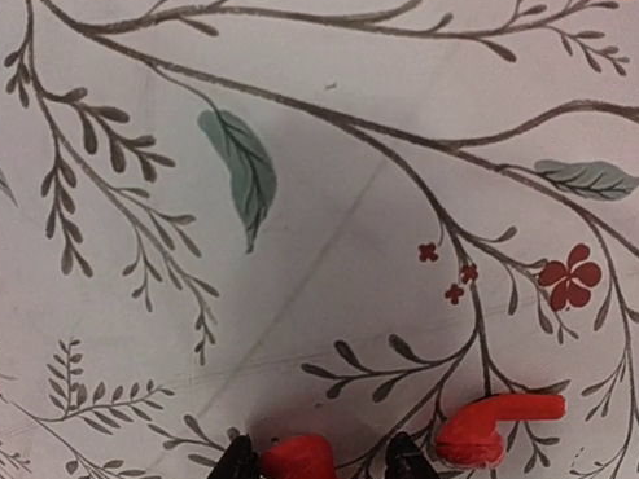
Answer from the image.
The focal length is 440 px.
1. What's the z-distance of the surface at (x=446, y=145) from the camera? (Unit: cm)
8.0
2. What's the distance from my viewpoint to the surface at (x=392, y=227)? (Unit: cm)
8.4
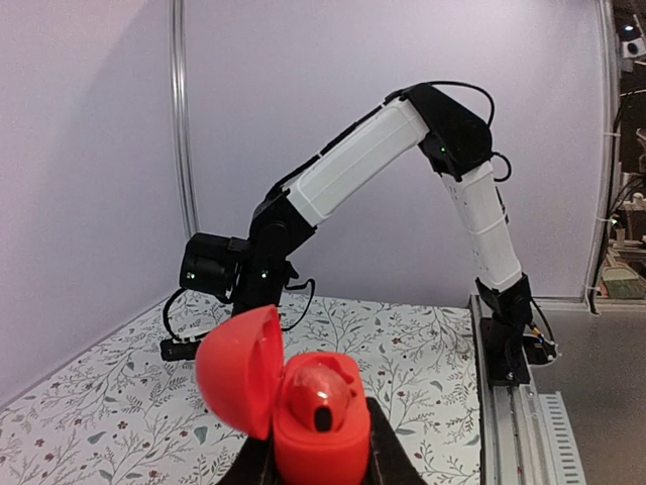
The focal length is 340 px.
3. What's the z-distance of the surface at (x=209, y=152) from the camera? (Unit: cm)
84.8
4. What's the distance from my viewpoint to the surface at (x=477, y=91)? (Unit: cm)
60.4
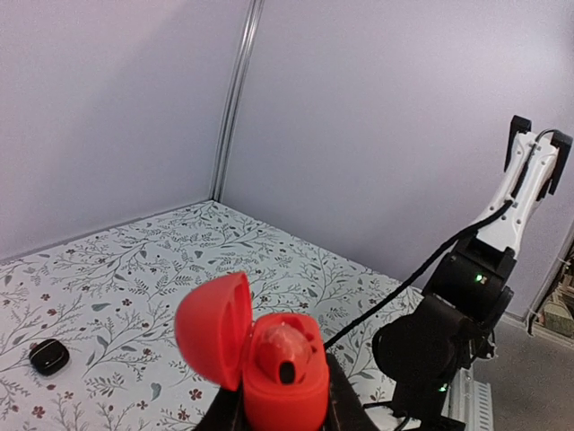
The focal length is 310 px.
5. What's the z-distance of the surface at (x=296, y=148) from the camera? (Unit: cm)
84.4
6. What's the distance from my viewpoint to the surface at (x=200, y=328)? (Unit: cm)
6.2
